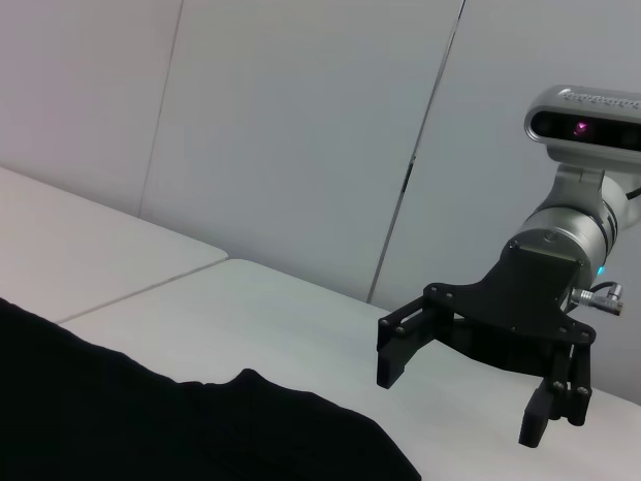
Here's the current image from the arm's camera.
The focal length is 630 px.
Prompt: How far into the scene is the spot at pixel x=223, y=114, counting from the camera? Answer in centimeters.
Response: about 87.5 cm

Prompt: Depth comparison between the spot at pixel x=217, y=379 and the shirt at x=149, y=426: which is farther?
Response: the spot at pixel x=217, y=379

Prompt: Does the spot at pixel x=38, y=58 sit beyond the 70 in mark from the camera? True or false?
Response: false

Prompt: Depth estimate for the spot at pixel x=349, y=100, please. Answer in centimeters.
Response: about 82.7 cm

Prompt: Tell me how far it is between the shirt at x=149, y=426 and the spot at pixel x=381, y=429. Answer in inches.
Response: about 7.2 in

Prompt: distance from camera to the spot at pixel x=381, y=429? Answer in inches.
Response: about 19.8 in

